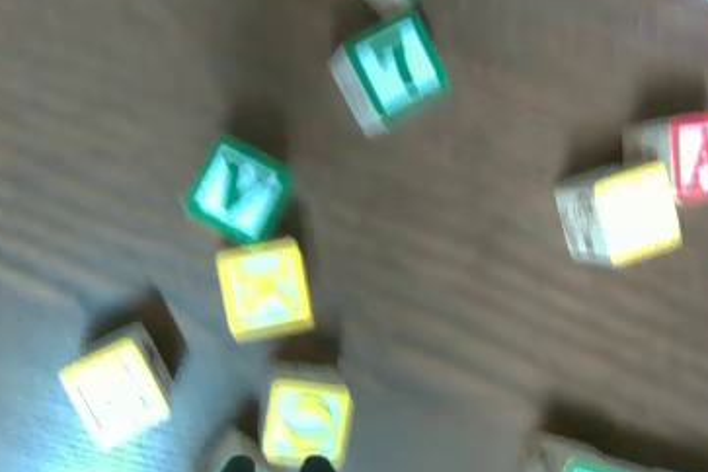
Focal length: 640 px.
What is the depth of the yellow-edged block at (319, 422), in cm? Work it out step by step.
Real size ≈ 3.2 cm
Edge pixels: (267, 416), (350, 426)
Apparent size = √((350 − 267)² + (426 − 416)²) = 84 px
Distance = focal length × real size / apparent size = 640 × 3.2 / 84 = 24.4 cm
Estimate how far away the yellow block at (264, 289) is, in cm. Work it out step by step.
Real size ≈ 3.4 cm
Edge pixels: (255, 243), (273, 333)
Apparent size = √((273 − 255)² + (333 − 243)²) = 92 px
Distance = focal length × real size / apparent size = 640 × 3.4 / 92 = 23.7 cm
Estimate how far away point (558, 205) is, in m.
0.27
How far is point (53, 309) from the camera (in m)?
0.26
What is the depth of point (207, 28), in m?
0.25
